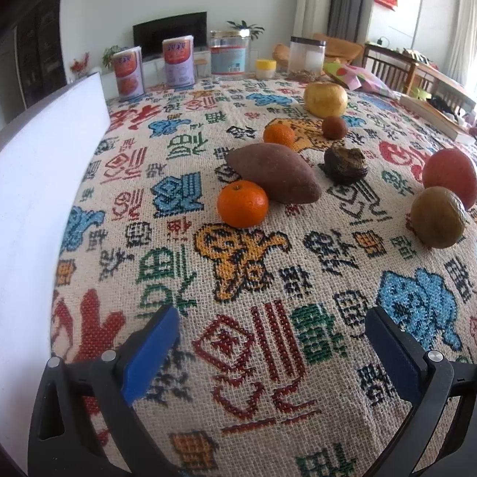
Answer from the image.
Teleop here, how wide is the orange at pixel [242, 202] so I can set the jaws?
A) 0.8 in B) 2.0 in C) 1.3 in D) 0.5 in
C) 1.3 in
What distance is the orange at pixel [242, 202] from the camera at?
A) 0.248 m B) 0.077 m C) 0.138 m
C) 0.138 m
